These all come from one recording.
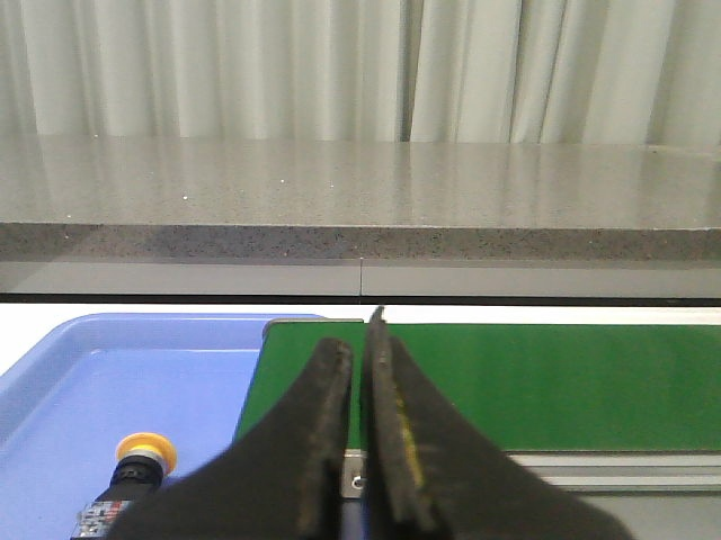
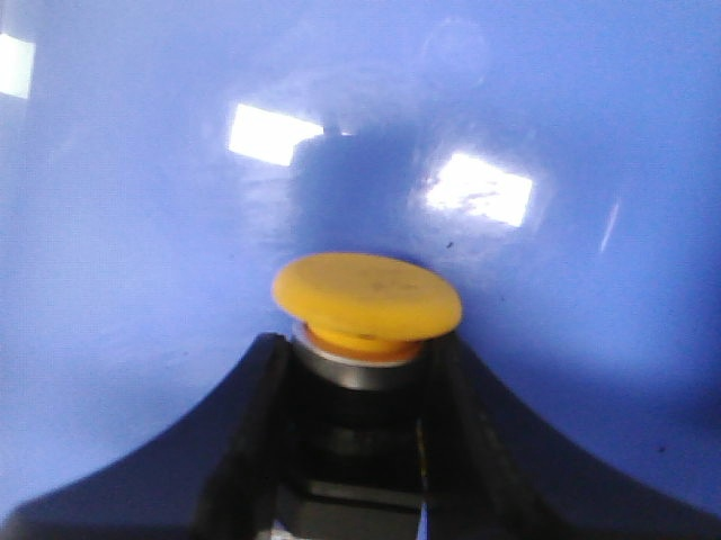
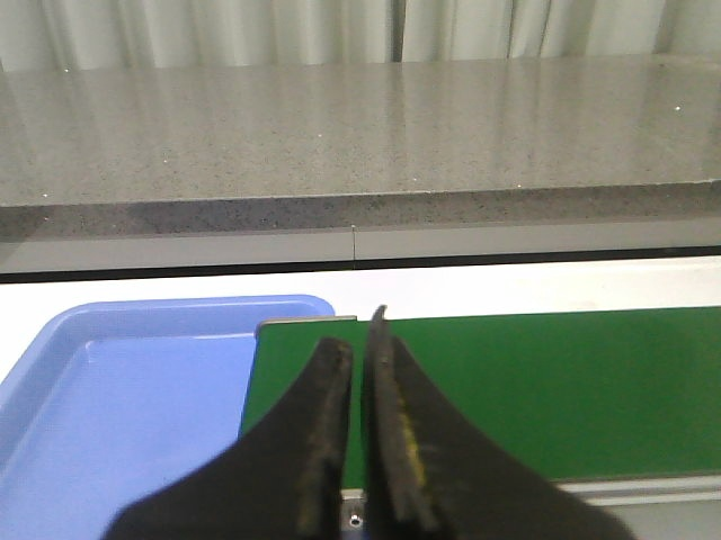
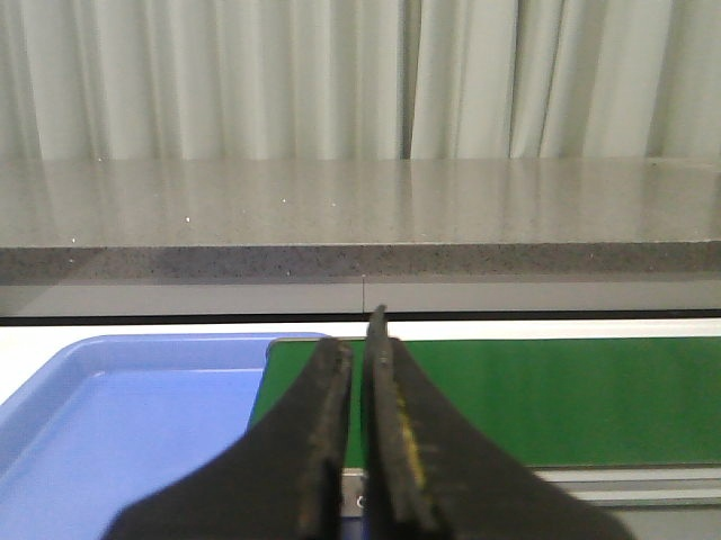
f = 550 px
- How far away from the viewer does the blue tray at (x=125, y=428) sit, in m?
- 0.450 m
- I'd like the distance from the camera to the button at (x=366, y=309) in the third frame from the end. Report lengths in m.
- 0.108 m
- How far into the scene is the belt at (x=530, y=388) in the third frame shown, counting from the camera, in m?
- 0.368 m
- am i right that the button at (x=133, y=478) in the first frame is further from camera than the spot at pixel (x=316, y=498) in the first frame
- yes
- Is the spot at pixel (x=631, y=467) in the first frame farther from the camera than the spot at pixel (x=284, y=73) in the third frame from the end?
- yes
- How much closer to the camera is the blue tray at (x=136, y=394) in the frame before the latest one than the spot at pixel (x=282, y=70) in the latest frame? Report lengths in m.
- 0.664 m
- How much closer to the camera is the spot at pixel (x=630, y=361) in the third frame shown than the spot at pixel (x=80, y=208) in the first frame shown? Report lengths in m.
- 0.272 m
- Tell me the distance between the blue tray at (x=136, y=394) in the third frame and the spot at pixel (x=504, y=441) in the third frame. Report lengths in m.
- 0.303 m
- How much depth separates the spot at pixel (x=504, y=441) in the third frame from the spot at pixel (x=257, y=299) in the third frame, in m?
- 0.197 m
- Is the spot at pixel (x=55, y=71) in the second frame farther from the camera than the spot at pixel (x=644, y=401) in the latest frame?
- no
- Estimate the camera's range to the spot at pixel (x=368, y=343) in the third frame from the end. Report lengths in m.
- 0.110 m
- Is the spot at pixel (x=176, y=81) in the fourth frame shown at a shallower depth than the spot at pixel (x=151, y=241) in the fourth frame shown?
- no
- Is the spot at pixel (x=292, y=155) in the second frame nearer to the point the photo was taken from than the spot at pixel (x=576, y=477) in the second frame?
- no
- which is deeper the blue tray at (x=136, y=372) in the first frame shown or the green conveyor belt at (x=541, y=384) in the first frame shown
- the blue tray
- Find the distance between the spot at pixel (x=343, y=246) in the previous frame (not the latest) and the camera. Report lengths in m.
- 0.626 m
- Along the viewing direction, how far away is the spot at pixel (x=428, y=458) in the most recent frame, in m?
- 0.072 m
